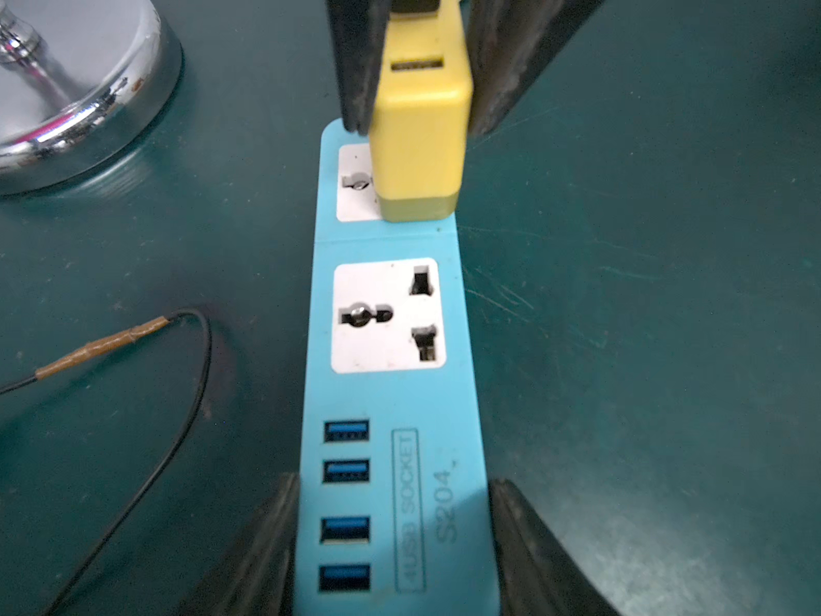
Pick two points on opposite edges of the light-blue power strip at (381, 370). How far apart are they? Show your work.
Real size ≈ 4.3 cm
Opposite edges: (306, 370), (473, 370)
Apparent size = 473 − 306 = 167 px
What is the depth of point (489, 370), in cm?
12.4
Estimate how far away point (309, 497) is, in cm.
7.8
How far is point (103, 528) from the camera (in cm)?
11.5
